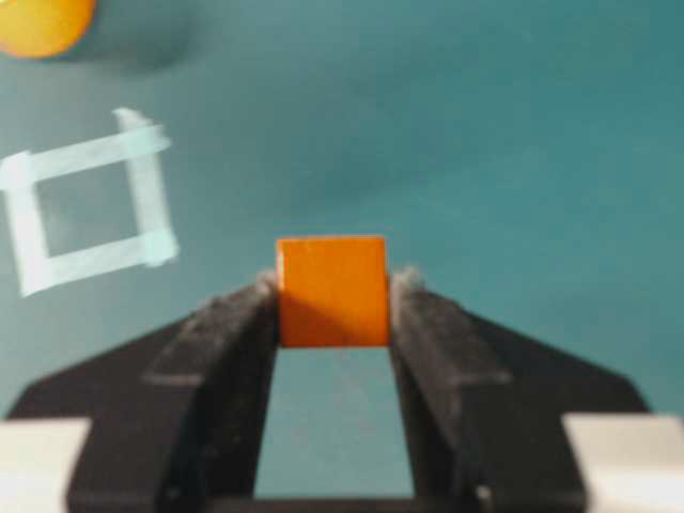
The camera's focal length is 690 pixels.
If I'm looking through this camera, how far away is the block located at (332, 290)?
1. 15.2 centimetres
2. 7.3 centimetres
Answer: 1. 15.2 centimetres
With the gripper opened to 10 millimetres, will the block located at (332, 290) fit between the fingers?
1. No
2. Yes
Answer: 1. No
